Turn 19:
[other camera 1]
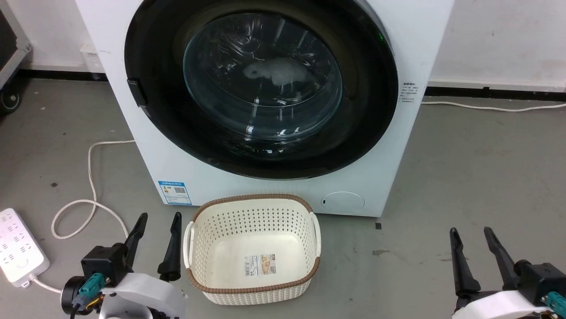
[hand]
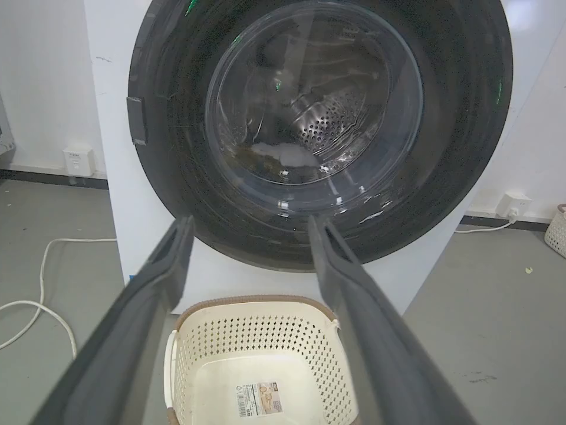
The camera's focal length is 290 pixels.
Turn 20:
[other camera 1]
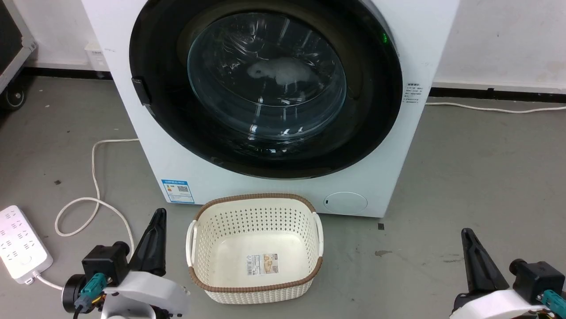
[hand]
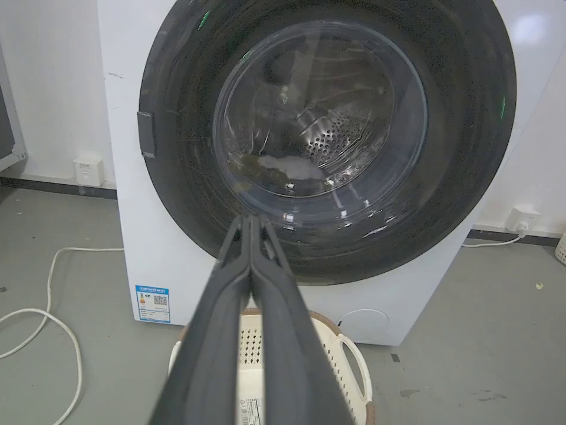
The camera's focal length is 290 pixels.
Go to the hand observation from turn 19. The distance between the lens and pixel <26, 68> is 0.794 meters.
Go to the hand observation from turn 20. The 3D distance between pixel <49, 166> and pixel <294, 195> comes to 1.026 meters.
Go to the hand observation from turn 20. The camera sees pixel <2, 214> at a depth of 0.882 meters.
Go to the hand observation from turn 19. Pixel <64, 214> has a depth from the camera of 0.885 meters.
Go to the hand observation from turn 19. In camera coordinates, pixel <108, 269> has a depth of 0.729 meters.
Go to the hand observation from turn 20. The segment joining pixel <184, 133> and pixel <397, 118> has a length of 0.308 meters.
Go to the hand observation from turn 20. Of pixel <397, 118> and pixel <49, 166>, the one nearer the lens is pixel <397, 118>.
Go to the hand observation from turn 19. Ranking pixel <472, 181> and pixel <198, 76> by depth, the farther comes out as pixel <472, 181>.
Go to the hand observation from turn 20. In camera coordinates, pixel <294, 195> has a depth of 0.504 meters.
